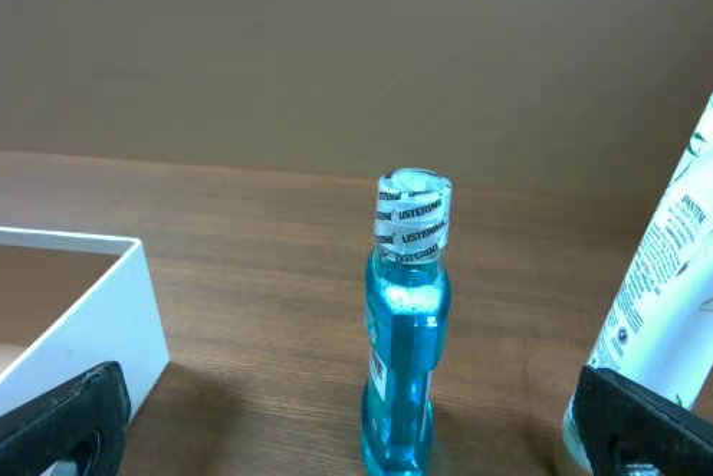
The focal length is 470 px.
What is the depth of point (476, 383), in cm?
32.4
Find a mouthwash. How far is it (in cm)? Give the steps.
Pixel: (407, 347)
Edge pixels: (365, 321), (447, 323)
Span in the image = √((447 - 365)² + (323 - 321)²) = 82 px
True span ≈ 3.5 cm
Distance = focal length · true span / span in the image = 470 · 3.5 / 82 = 20.1 cm
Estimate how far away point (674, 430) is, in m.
0.068
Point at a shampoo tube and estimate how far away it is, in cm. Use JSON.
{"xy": [692, 282], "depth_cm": 18.0}
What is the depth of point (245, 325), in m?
0.369
